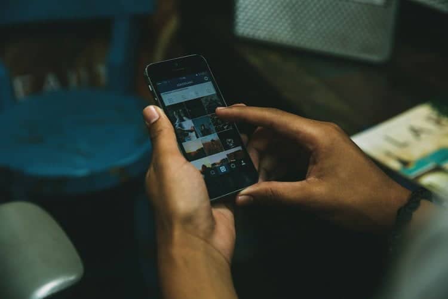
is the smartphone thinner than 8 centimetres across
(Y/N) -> Y
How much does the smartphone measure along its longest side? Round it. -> ~12 centimetres
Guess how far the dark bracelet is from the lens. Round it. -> ~51 centimetres
